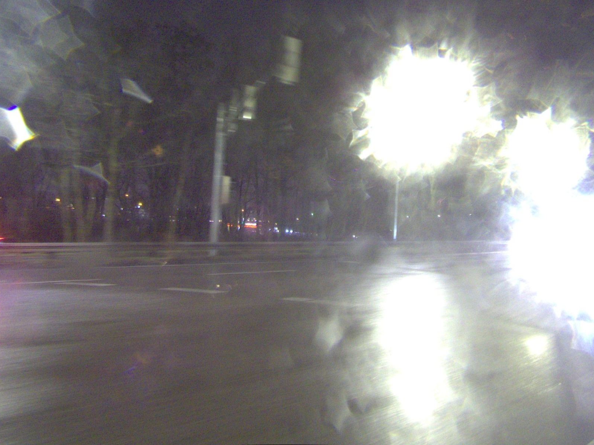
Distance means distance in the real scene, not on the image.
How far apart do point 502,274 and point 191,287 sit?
31.0 ft

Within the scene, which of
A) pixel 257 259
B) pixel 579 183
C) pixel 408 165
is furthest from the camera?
pixel 408 165

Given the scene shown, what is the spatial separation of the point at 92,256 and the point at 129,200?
62.7 feet

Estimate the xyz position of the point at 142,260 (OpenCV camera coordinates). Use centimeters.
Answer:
(-573, 136, 1338)

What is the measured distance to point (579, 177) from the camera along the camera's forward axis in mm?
6261

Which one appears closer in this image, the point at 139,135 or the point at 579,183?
the point at 579,183

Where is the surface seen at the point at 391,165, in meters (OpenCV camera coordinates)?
(5.66, -3.27, 22.10)

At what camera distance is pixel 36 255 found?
41.1 feet

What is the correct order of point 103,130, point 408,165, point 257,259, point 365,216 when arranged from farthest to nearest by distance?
1. point 408,165
2. point 365,216
3. point 103,130
4. point 257,259

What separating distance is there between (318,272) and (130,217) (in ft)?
67.5

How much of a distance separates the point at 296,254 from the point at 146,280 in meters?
8.62

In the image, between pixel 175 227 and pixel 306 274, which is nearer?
pixel 306 274

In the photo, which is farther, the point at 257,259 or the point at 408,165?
the point at 408,165

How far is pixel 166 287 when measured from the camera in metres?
8.05

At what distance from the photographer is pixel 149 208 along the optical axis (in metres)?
24.1

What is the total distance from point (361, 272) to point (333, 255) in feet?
20.5

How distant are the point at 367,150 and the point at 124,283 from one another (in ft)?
52.3

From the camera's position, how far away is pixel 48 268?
11972 mm

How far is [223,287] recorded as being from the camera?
8148 millimetres

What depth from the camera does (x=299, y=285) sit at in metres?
8.62

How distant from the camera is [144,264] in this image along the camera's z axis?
1327cm

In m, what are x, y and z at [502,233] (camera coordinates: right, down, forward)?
(3.85, 0.20, 6.94)

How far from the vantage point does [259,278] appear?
9.65 metres
